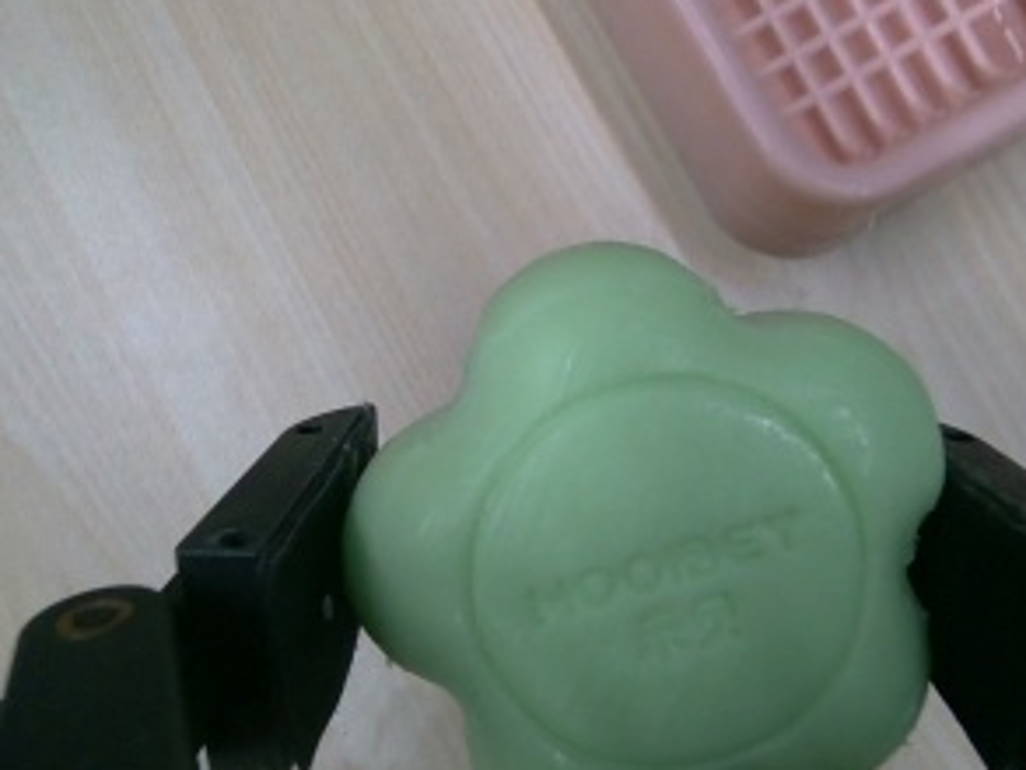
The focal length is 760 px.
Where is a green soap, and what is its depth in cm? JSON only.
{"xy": [632, 530], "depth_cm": 6.9}
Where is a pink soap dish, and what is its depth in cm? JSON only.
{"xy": [831, 89], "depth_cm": 16.0}
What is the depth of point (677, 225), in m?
0.172
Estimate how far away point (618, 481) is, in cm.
6.9
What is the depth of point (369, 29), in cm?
17.3
